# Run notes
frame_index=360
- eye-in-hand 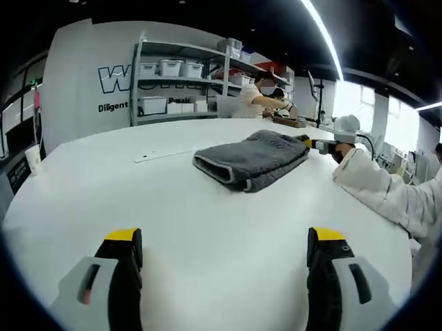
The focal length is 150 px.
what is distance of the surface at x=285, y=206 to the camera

roughly 192 mm

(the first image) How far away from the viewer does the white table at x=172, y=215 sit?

roughly 168 mm

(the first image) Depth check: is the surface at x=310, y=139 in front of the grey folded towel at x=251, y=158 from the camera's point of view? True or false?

false

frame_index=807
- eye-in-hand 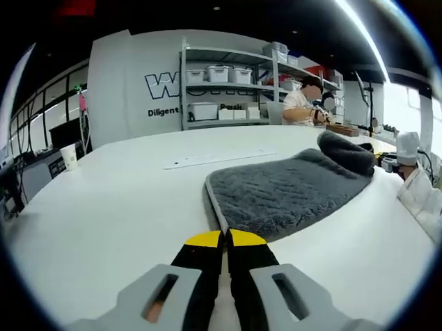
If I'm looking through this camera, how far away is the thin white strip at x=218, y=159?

roughly 350 mm

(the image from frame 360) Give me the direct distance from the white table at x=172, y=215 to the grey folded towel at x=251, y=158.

roughly 182 mm

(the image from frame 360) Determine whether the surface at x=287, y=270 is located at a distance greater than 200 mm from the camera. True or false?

false

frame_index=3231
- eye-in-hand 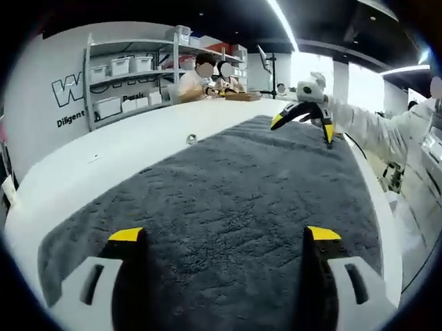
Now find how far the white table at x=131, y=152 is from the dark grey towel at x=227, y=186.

roughly 236 mm

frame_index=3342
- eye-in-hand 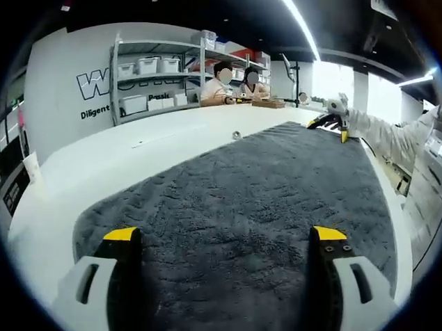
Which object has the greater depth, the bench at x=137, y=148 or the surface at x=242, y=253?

the bench at x=137, y=148

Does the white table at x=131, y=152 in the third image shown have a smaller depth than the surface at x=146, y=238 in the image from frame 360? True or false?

false

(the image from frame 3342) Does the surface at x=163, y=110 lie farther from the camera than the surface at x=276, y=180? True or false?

true

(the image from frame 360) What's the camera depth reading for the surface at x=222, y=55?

roughly 2119 mm

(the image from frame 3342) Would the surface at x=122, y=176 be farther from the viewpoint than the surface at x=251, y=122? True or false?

false

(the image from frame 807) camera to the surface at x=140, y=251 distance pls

roughly 111 mm

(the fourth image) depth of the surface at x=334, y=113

roughly 401 mm

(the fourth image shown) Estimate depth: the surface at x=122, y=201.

roughly 143 mm

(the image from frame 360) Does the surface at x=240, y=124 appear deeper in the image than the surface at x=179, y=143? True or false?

true

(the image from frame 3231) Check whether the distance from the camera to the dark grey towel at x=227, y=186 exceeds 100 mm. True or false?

true

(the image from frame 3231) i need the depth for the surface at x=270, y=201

roughly 145 mm

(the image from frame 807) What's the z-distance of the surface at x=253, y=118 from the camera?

roughly 2490 mm

